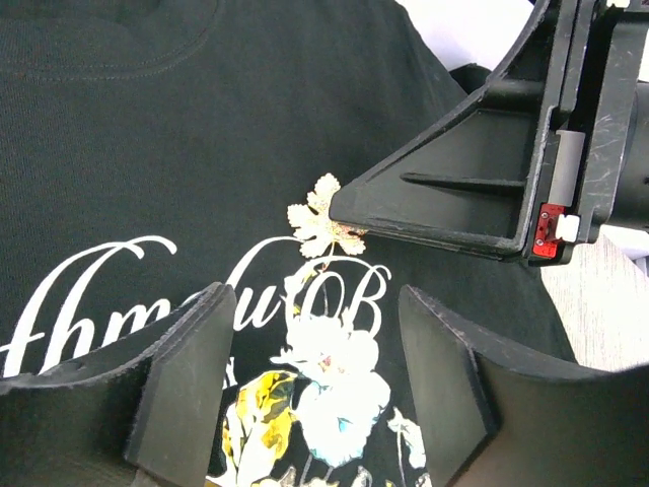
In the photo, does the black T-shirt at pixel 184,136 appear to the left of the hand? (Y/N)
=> Y
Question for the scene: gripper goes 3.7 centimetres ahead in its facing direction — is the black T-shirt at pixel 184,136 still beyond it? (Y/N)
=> Y
